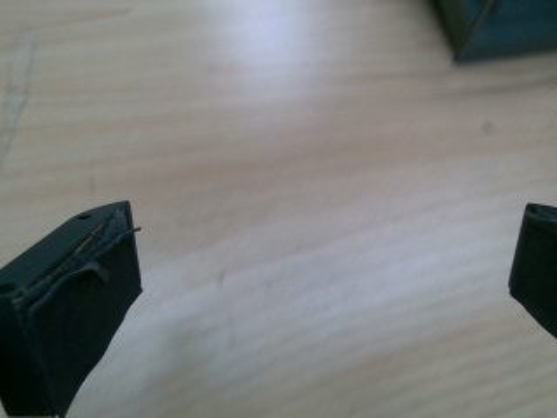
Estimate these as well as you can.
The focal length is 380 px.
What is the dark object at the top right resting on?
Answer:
The pale wood-look surface
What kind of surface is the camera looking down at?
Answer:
It's a light surface with a wood-grain look.
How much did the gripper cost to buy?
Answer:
The photo can't tell me that.
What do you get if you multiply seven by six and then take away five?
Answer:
Thirty-seven
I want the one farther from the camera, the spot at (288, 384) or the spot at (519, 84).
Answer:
The spot at (519, 84).
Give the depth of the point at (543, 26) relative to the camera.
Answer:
8.3 inches.
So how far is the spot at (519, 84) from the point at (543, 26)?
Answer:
1.4 inches.
